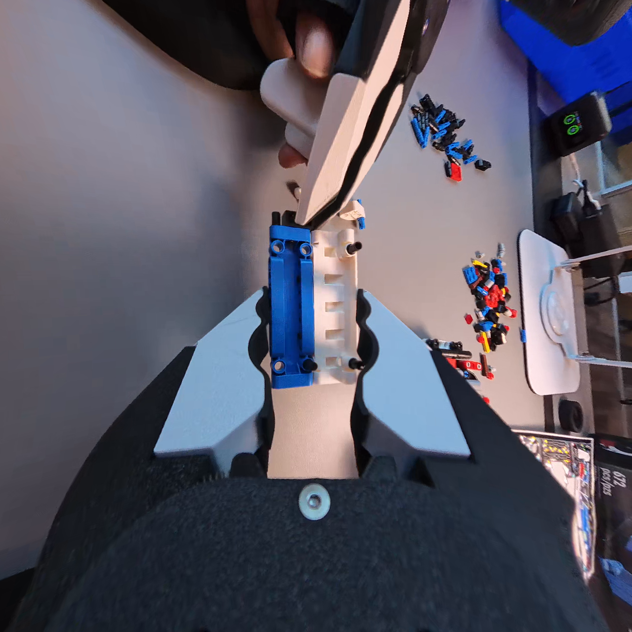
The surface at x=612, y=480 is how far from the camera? approximately 14.0in
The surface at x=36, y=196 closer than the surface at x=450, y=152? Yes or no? yes
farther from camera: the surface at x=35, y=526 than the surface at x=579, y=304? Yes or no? no
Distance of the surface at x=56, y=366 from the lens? approximately 4.8in
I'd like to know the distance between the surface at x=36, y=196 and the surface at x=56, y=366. approximately 3.2in
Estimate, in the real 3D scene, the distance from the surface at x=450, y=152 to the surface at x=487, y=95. approximately 6.2in
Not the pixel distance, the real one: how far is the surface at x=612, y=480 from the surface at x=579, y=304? approximately 10.4in
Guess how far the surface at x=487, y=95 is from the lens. approximately 14.1in
